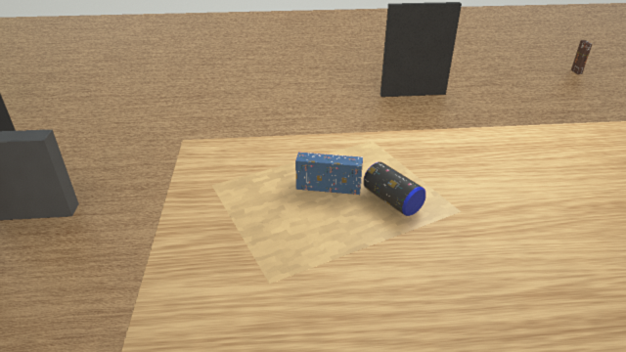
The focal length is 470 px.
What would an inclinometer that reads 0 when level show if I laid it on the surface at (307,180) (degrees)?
90°

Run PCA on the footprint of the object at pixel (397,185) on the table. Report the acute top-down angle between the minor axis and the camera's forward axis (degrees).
53°

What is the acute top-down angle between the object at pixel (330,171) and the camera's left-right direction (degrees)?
8°

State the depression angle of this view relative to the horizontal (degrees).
34°

